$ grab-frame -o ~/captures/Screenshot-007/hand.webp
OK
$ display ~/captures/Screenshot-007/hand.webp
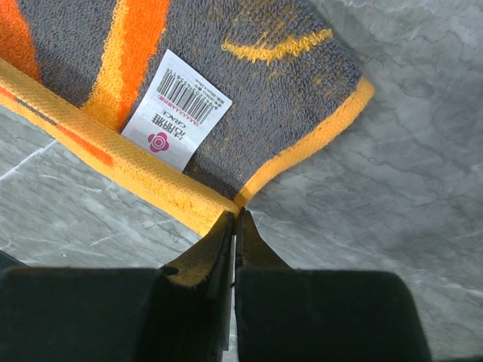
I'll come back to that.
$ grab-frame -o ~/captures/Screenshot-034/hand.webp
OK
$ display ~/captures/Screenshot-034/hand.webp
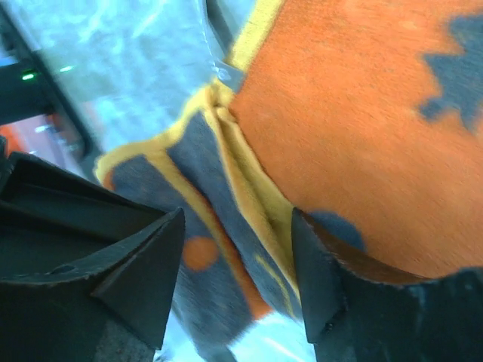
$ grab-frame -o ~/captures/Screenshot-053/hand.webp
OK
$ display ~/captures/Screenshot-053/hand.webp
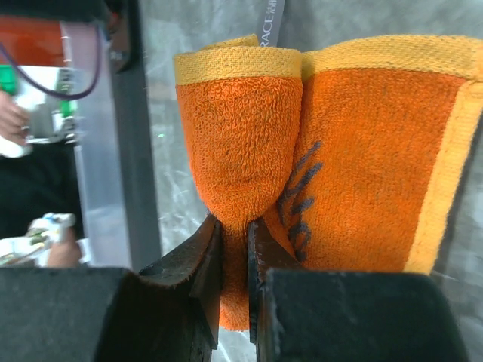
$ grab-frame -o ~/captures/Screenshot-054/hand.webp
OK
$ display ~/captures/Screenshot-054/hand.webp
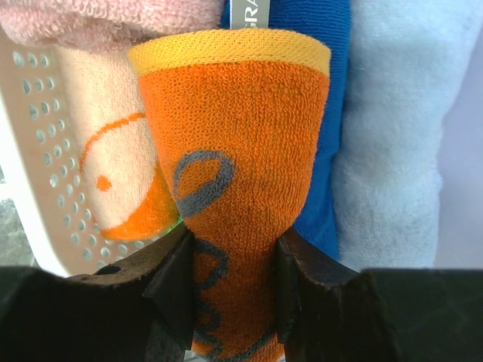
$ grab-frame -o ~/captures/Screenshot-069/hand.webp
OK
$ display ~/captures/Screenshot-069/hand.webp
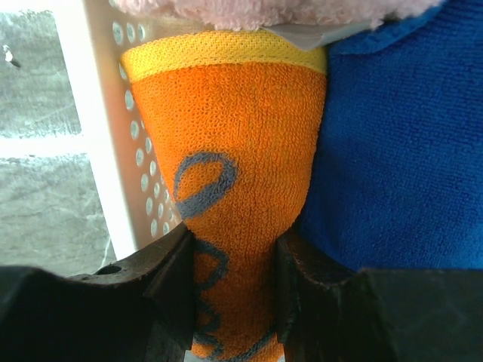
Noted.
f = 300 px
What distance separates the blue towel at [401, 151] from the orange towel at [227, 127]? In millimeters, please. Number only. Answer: 53
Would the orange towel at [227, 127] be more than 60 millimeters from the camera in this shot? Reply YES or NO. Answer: YES.
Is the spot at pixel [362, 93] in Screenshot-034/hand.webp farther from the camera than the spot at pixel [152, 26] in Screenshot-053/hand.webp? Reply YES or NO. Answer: NO.
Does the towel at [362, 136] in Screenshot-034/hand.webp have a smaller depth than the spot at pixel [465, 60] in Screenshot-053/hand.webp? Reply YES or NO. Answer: NO.
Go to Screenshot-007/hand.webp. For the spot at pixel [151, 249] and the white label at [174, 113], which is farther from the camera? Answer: spot at pixel [151, 249]
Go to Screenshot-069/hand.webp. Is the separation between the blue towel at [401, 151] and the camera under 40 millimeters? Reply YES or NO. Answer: NO.
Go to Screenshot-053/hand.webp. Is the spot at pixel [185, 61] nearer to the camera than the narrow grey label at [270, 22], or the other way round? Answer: spot at pixel [185, 61]
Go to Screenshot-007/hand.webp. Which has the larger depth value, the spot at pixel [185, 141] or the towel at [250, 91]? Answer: spot at pixel [185, 141]
